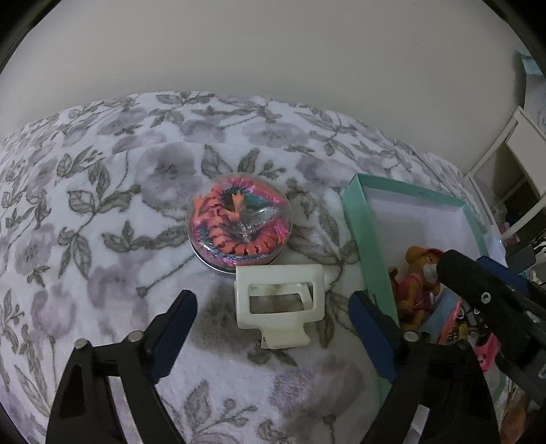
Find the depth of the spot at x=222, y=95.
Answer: It's 27.3 cm away.
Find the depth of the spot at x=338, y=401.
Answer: It's 10.2 cm away.
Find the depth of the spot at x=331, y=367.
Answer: It's 11.6 cm away.
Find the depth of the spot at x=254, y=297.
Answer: It's 13.4 cm away.
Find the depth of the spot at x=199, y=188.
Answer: It's 17.2 cm away.
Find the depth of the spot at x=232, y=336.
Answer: It's 11.8 cm away.
